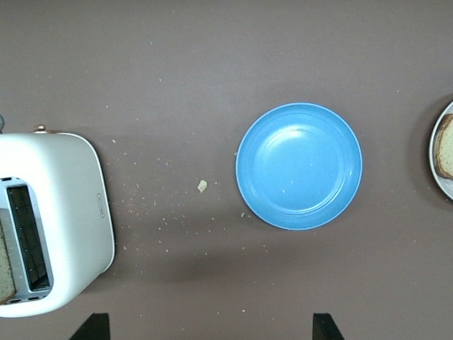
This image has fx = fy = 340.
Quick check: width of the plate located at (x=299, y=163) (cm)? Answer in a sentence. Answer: To fit around the plate located at (x=299, y=163), the fingers should spread 19.7 centimetres.
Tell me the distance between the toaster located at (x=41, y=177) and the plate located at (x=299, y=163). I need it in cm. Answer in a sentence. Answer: The estimated distance from the plate located at (x=299, y=163) to the toaster located at (x=41, y=177) is 36.2 centimetres.
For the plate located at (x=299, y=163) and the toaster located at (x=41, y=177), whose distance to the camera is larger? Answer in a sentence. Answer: Of the pair the plate located at (x=299, y=163) and the toaster located at (x=41, y=177), the one farther out is the plate.
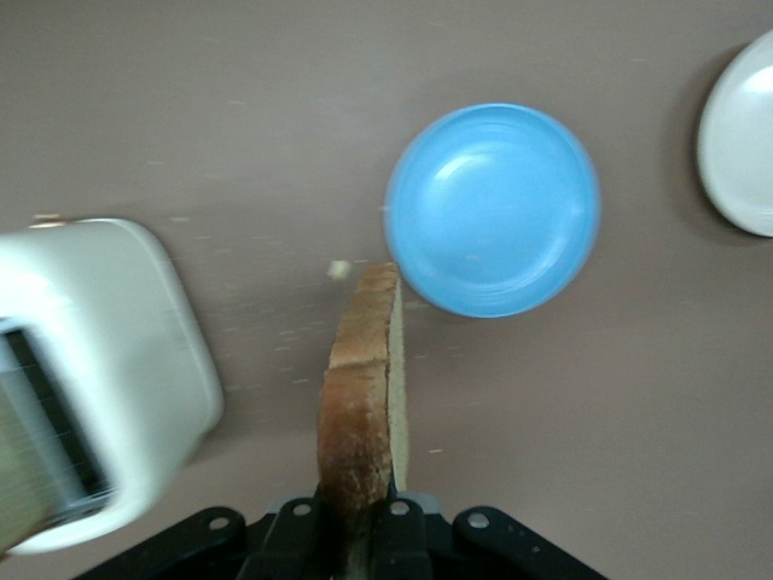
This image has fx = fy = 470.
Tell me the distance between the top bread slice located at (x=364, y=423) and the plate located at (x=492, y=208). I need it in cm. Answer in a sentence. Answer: The estimated distance from the plate located at (x=492, y=208) to the top bread slice located at (x=364, y=423) is 37.3 centimetres.
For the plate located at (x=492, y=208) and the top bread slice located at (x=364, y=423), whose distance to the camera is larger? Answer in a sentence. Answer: Of the pair the plate located at (x=492, y=208) and the top bread slice located at (x=364, y=423), the one farther out is the plate.
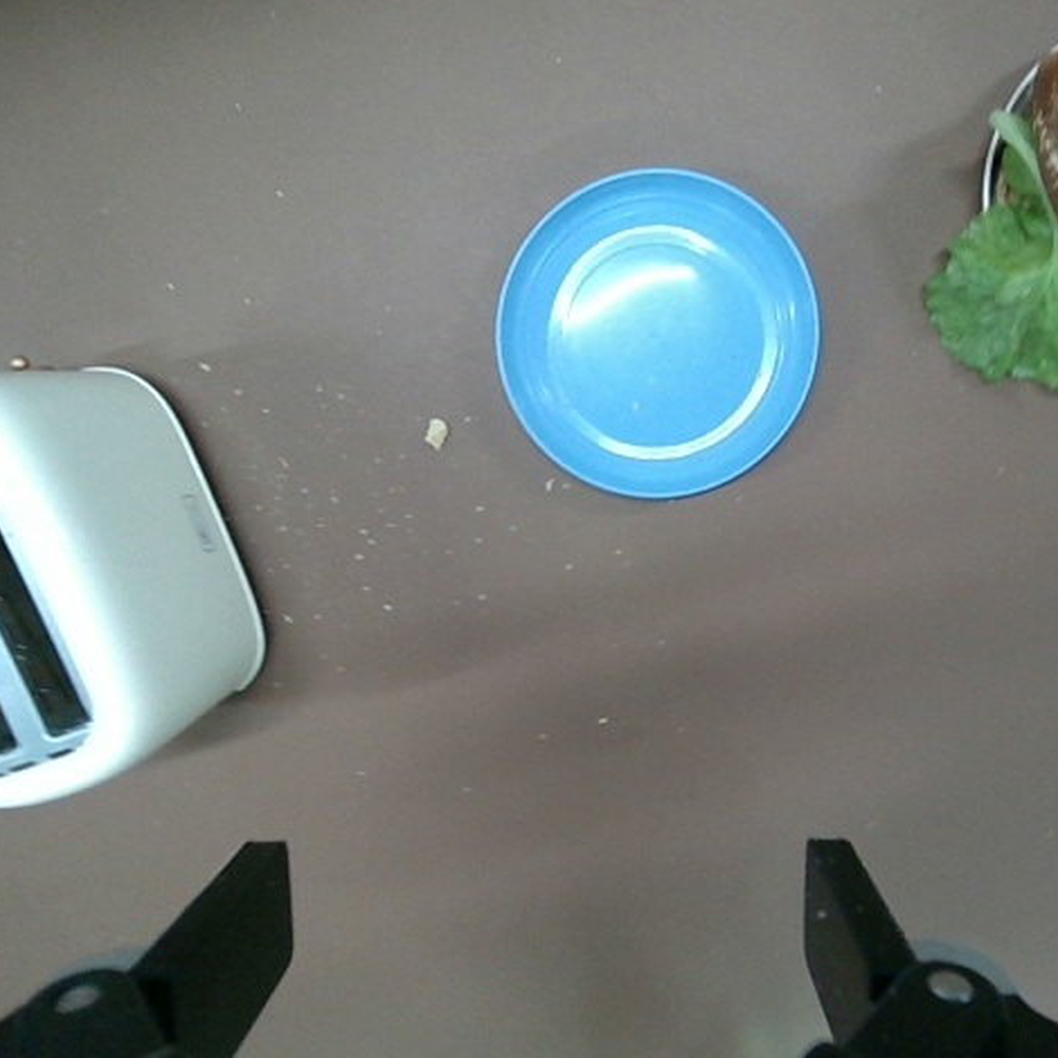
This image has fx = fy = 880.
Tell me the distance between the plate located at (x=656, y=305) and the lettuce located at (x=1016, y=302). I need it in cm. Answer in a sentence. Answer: The estimated distance from the lettuce located at (x=1016, y=302) to the plate located at (x=656, y=305) is 21.5 centimetres.
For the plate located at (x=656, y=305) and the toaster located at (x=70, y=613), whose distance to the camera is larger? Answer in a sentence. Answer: Of the pair the plate located at (x=656, y=305) and the toaster located at (x=70, y=613), the one farther out is the plate.
